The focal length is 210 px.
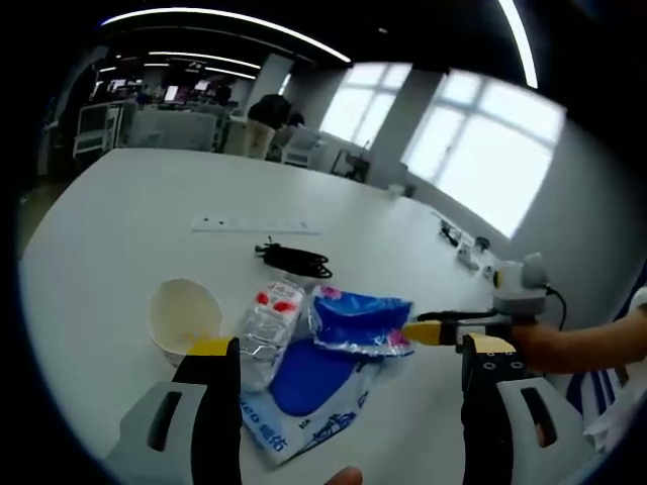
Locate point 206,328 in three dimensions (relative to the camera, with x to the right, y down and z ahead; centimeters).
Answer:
(-10.3, 6.0, 12.8)

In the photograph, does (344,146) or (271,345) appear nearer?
(271,345)

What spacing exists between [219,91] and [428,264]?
20.085 feet

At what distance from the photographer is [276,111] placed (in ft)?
6.473

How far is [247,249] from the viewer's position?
346mm

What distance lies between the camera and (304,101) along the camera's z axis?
4.517 meters

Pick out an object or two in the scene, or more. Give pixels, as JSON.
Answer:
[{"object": "blue-and-white striped sleeve", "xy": [605, 389]}]

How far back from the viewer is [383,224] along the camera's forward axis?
761 millimetres

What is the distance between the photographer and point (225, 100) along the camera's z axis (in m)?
3.940

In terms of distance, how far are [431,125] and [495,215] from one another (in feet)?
4.655

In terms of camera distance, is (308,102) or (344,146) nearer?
(344,146)

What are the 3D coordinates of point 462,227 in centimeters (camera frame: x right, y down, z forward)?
(132.7, -22.7, 215.1)

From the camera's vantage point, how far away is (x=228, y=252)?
319 mm

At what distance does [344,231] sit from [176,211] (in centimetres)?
41.6

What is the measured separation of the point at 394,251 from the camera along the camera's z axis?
0.605 meters

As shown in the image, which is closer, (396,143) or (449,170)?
(449,170)

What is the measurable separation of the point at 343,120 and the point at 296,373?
13.971 ft

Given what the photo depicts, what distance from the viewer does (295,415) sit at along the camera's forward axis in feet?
0.509
